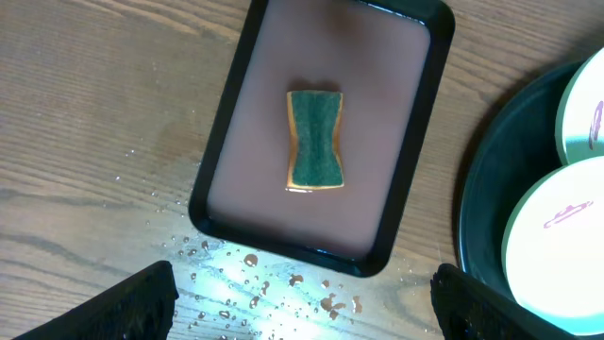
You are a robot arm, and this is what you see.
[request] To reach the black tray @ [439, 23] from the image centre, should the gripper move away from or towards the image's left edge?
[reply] Away from.
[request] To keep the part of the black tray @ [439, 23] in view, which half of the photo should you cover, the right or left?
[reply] Left.
